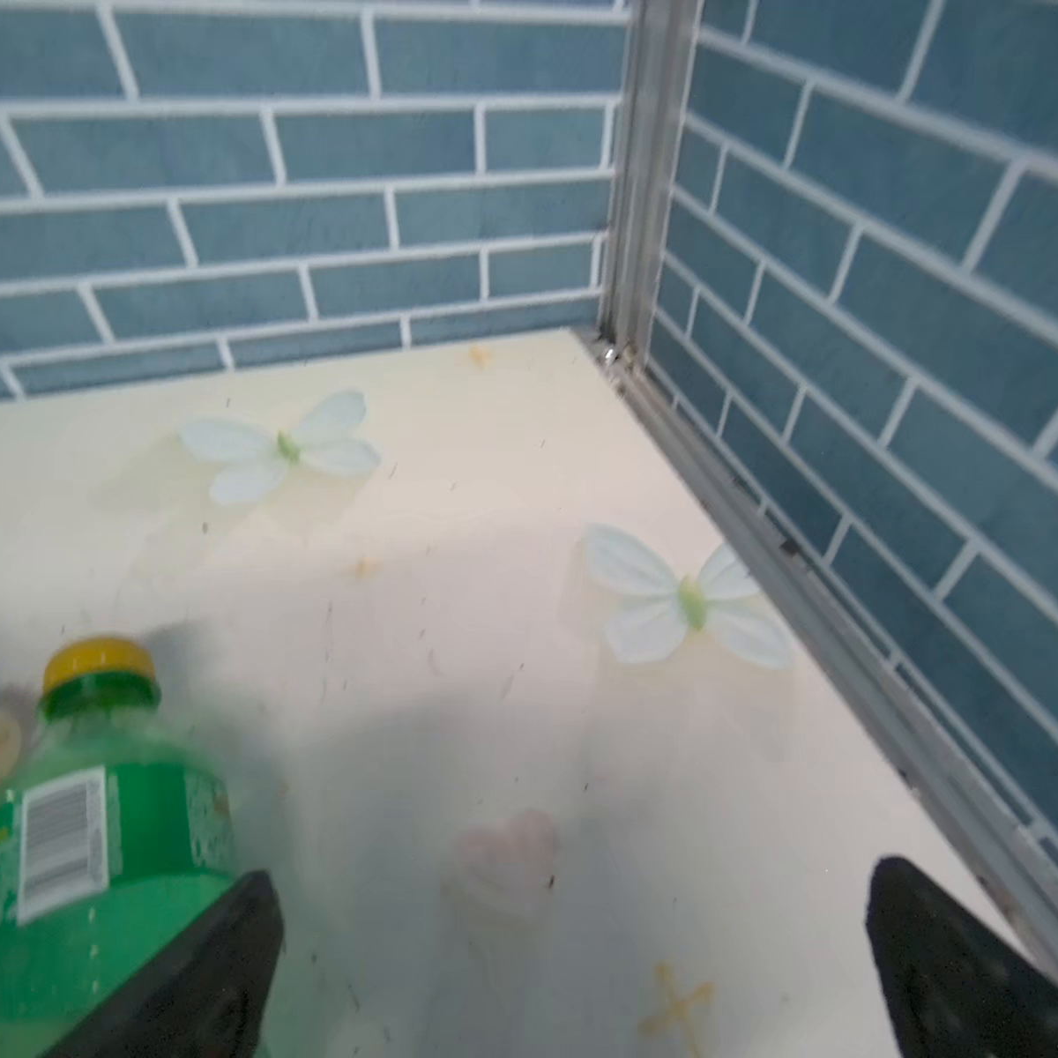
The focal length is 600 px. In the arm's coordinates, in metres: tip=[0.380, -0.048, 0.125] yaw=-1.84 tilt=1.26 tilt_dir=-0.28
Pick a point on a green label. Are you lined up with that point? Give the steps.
Green label: pixel (167, 802)
Going straight down, the gripper lands at: (543, 1038)
Gap right in the picture: about -0.103 m
Gap up in the picture: about 0.039 m
Picture right, in the arm's axes = (cos(yaw), sin(yaw)) = (cos(-1.84), sin(-1.84)) = (-0.266, -0.964)
Picture up, in the arm's axes = (-sin(yaw), cos(yaw)) = (0.964, -0.266)
Move = gap right * picture right + gap up * picture up = -0.103 * (-0.266, -0.964) + 0.039 * (0.964, -0.266) = (0.065, 0.089) m
Goal = tip + move = (0.380, -0.048) + (0.065, 0.089) = (0.445, 0.041) m
Length of the move = sqrt(0.065^2 + 0.089^2) = 0.110 m
Lined up (within 0.02 m)? 0.110 >= 0.02, so no
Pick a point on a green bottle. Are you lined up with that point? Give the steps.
Green bottle: pixel (97, 846)
Going straight down, the gripper lands at: (543, 1038)
Gap right in the picture: about -0.111 m
Gap up in the picture: about 0.025 m
Picture right, in the arm's axes = (cos(yaw), sin(yaw)) = (cos(-1.84), sin(-1.84)) = (-0.266, -0.964)
Picture up, in the arm's axes = (-sin(yaw), cos(yaw)) = (0.964, -0.266)
Move = gap right * picture right + gap up * picture up = -0.111 * (-0.266, -0.964) + 0.025 * (0.964, -0.266) = (0.054, 0.100) m
Goal = tip + move = (0.380, -0.048) + (0.054, 0.100) = (0.434, 0.052) m
Length of the move = sqrt(0.054^2 + 0.100^2) = 0.114 m
Lined up (within 0.02 m)? 0.114 >= 0.02, so no
